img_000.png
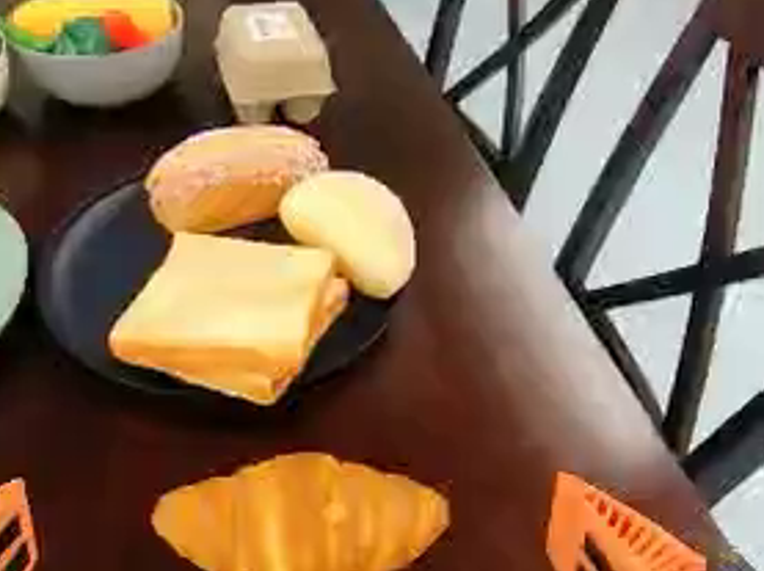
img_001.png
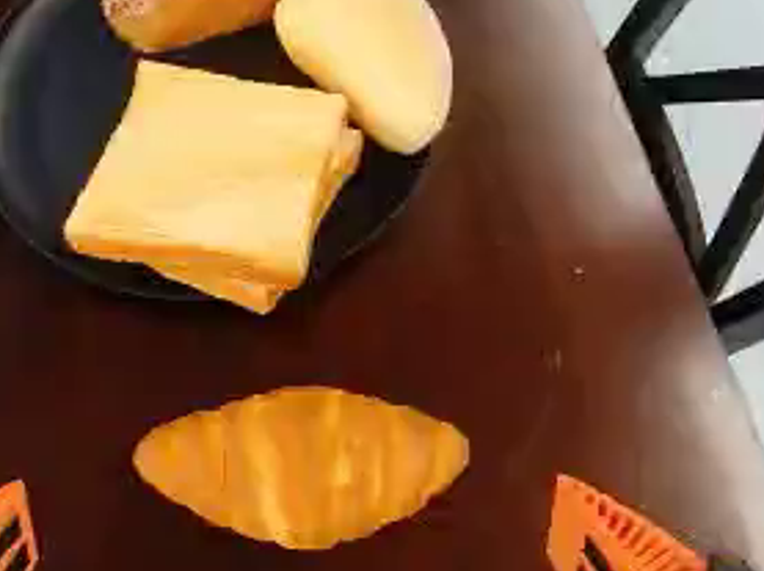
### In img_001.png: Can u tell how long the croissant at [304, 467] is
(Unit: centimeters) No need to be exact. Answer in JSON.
{"answer_cm": 14}

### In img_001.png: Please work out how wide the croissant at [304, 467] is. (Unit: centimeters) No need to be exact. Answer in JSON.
{"answer_cm": 7}

